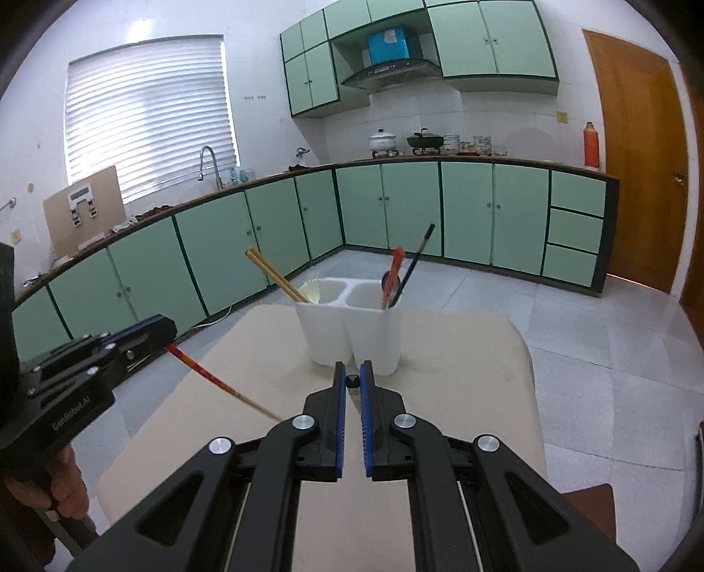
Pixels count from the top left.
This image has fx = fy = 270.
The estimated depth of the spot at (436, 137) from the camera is 1.642 m.
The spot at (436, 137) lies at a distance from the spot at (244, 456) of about 2.094 m.
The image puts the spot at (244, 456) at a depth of 0.068 m.
